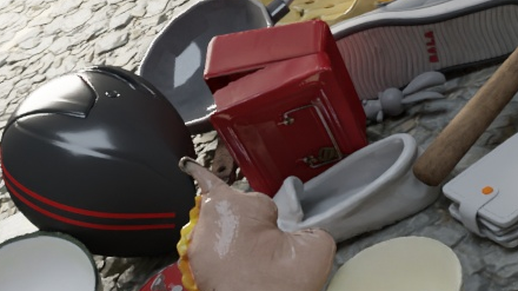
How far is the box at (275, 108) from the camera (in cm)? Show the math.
Opposite edges: (246, 30), (309, 180)
Actual size ≈ 15.8 cm
Size in the image = √((309 - 246)² + (180 - 30)²) = 163 px
Focal length ≈ 1080 px
Distance = focal length · actual size / size in the image = 1080 · 15.8 / 163 = 104.7 cm
